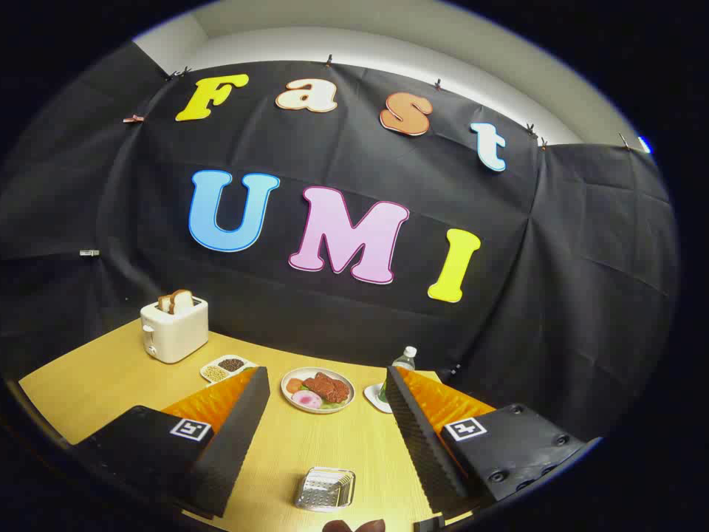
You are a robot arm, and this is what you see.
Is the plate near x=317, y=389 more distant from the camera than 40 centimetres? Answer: Yes
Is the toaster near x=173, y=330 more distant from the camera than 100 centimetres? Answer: No
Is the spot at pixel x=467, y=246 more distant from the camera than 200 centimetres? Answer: No
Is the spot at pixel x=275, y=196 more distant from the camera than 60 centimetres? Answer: Yes
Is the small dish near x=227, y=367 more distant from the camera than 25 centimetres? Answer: Yes
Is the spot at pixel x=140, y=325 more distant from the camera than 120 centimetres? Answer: No
